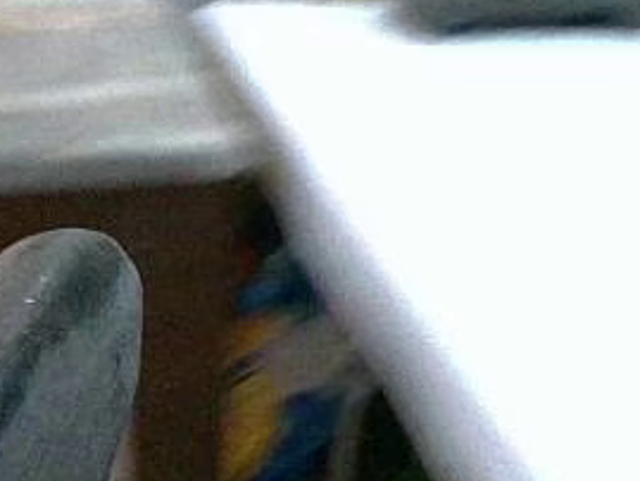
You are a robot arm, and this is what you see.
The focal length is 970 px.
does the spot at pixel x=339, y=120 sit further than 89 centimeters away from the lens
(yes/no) No
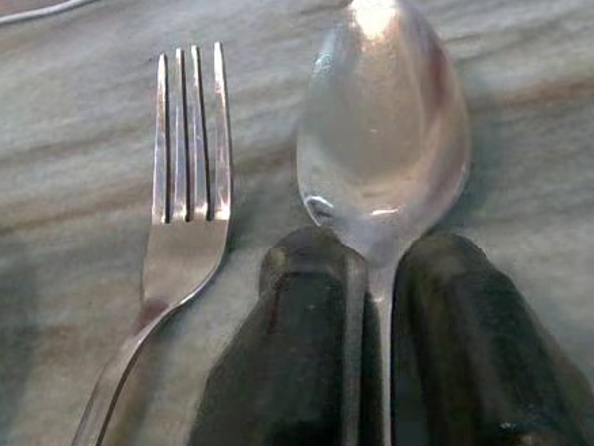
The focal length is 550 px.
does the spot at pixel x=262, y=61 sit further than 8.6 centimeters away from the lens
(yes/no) Yes
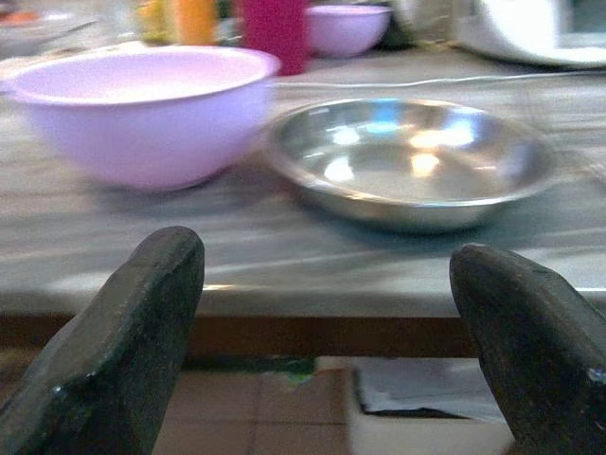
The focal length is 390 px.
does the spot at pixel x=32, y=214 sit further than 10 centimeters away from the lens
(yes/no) Yes
